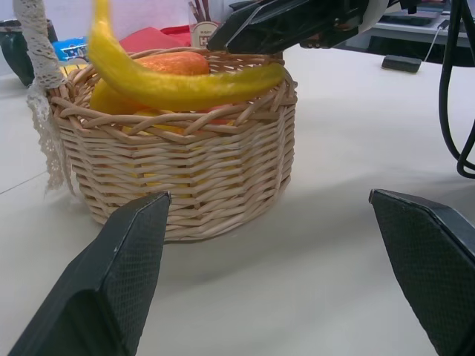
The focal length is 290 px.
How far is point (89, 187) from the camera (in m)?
0.221
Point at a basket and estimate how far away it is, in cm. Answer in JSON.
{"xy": [225, 172], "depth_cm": 19.6}
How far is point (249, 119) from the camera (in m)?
0.188
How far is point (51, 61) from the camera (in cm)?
19.5
